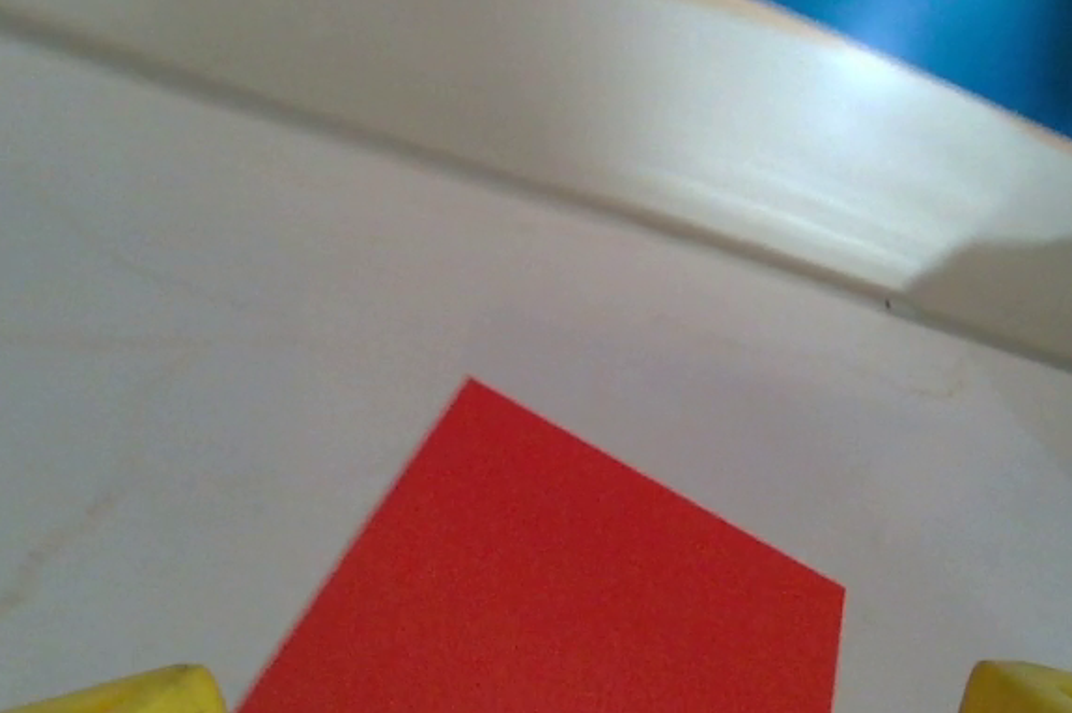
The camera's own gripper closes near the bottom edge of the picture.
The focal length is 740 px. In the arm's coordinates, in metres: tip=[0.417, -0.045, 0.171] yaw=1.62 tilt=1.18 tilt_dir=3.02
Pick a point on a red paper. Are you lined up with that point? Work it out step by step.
Red paper: at (550, 672)
Going straight down, the gripper lands: below the image
Gap right in the image ≈ 0.048 m
Gap up in the image ≈ 0.067 m
Image right, in the arm's axes = (cos(yaw), sin(yaw)) = (cos(1.62), sin(1.62)) = (-0.049, 0.999)
Image up, in the arm's axes = (-sin(yaw), cos(yaw)) = (-0.999, -0.049)
Move = gap right × image right + gap up × image up = 0.048 × (-0.049, 0.999) + 0.067 × (-0.999, -0.049) = (-0.069, 0.045) m
Goal = tip + move = (0.417, -0.045) + (-0.069, 0.045) = (0.348, 0.000) m
Distance to move = √((-0.069)² + 0.045²) = 0.082 m
Lined up (within 0.02 m)? 0.082 ≥ 0.02, so no
